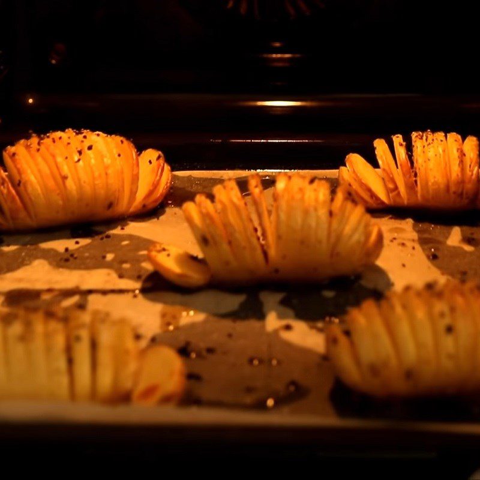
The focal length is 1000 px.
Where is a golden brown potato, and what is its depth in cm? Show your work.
Pixel: (273, 236)
Opposite edges: (150, 248), (377, 225)
Size in pixels = sqrt((377 - 150)^2 + (248 - 225)^2) = 228 px
True size: about 11.0 cm
Distance = focal length * true size / size in pixels = 1000 * 11.0 / 228 = 48.2 cm
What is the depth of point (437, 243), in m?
0.540
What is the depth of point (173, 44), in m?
0.642
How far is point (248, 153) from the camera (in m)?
0.638
